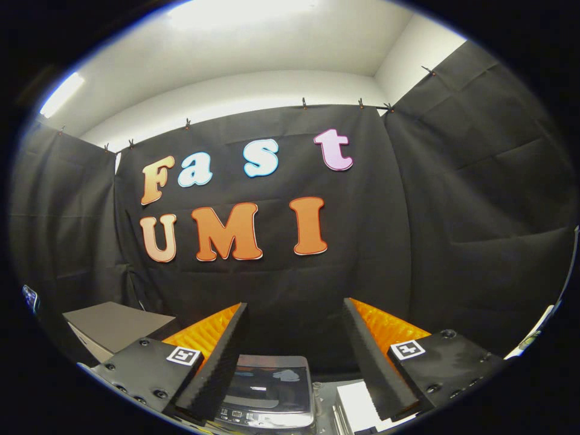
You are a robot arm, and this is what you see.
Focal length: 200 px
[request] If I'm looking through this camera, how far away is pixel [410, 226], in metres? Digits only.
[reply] 0.987
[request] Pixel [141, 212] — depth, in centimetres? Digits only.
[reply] 111.5
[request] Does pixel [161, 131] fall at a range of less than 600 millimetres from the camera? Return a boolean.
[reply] false
